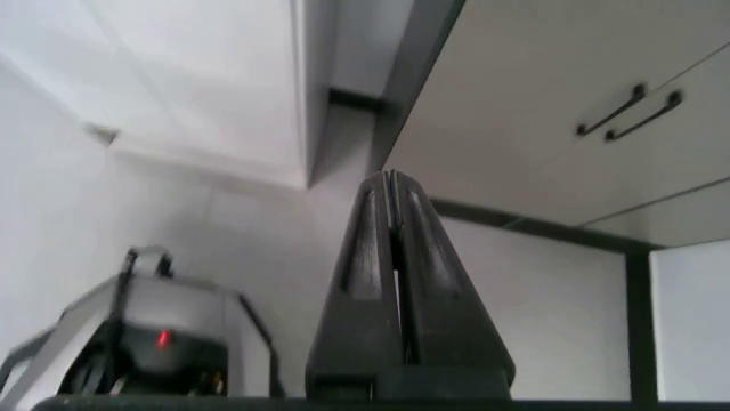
Prompt: The spot at pixel <638, 74>: more than 30 centimeters from the lens or not?
Options: Yes | No
Response: Yes

Prompt: The spot at pixel <70, 327> and the spot at pixel <618, 19>: which of them is farther from the lens?
Options: the spot at pixel <618, 19> | the spot at pixel <70, 327>
Response: the spot at pixel <70, 327>

Prompt: Estimate the camera's range to the spot at pixel <152, 287>.
Options: 25.1 centimeters | 50.3 centimeters | 100.6 centimeters
Response: 100.6 centimeters

Prompt: Is the distance from the camera to the spot at pixel <519, 43> greater than the distance to the spot at pixel <98, 378>?
Options: No | Yes
Response: No

